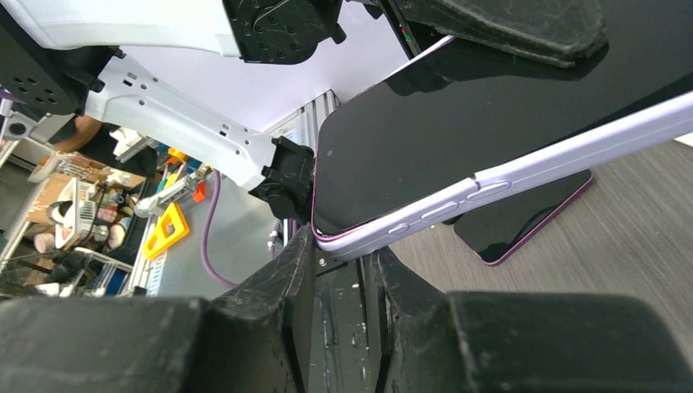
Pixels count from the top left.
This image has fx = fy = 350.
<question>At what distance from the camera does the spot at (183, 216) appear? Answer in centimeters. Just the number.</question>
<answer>79.2</answer>
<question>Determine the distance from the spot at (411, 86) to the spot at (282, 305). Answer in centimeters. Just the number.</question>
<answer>9.6</answer>
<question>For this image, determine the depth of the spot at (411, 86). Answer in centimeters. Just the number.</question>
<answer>13.4</answer>
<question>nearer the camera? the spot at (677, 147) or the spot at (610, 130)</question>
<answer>spot at (610, 130)</answer>
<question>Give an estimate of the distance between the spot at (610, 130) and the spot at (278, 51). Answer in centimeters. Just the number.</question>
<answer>23.1</answer>
